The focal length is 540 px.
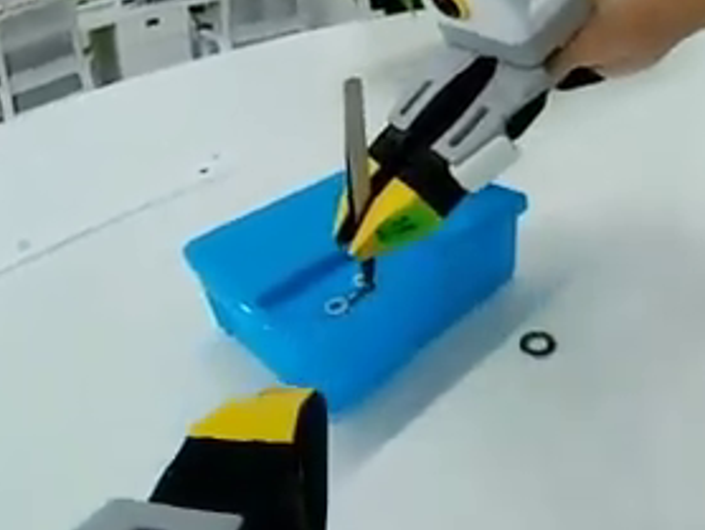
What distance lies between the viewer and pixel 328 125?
59.4 centimetres

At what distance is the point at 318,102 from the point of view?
67.9cm

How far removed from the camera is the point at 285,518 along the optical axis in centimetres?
8.3

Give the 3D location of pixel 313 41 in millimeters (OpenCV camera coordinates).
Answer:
(-103, -464, 1080)

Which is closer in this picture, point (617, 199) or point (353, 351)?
point (353, 351)

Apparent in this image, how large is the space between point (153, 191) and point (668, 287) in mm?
444

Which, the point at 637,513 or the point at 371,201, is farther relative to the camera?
the point at 371,201

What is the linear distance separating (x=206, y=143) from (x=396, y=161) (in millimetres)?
373

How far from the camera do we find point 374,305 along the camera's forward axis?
0.24 metres

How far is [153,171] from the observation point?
1.766 ft

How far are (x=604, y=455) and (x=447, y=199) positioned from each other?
14.1 centimetres

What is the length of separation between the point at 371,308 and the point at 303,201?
0.12 meters

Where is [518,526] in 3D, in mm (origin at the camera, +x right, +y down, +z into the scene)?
(55, 104, 185)

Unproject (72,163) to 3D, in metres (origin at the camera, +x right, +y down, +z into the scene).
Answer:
(-0.354, -0.098, 0.589)

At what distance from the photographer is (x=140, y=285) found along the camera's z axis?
0.36m

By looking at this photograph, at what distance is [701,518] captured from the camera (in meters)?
0.16

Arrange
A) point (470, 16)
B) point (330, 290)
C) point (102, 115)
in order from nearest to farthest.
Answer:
1. point (470, 16)
2. point (330, 290)
3. point (102, 115)

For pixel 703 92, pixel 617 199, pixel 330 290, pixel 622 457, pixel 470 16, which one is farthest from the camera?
pixel 703 92

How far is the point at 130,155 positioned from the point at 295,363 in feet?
1.51

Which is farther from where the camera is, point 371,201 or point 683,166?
point 683,166

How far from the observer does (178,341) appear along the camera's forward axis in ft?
1.02

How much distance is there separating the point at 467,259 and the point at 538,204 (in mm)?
143

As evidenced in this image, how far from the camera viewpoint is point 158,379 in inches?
11.20
